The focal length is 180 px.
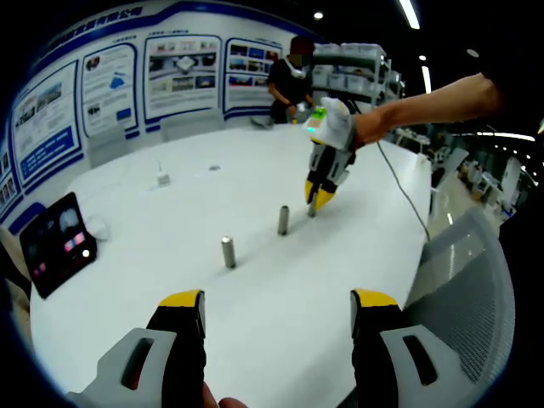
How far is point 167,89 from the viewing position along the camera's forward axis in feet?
4.614

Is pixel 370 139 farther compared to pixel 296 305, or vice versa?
pixel 370 139

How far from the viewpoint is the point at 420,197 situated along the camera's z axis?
1.633 ft

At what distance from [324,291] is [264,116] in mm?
2751

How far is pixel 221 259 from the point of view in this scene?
0.265 m

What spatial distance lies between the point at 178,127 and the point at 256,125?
19.30 inches

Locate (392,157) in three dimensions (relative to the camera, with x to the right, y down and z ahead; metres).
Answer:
(0.717, -0.310, 0.903)

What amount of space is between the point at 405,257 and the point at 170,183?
0.607 m

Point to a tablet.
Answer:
(55, 241)

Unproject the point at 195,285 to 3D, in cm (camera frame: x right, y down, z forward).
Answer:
(-11.1, 10.8, 22.1)

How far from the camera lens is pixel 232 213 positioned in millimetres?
361

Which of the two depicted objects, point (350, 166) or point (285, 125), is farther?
point (285, 125)

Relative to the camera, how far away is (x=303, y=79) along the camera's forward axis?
4.214 ft

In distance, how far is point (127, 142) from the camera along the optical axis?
54.36 inches

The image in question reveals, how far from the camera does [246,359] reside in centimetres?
14.6

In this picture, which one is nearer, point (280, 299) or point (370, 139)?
point (280, 299)

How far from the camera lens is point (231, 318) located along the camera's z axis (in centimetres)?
18.9

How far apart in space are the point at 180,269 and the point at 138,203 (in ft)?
0.851
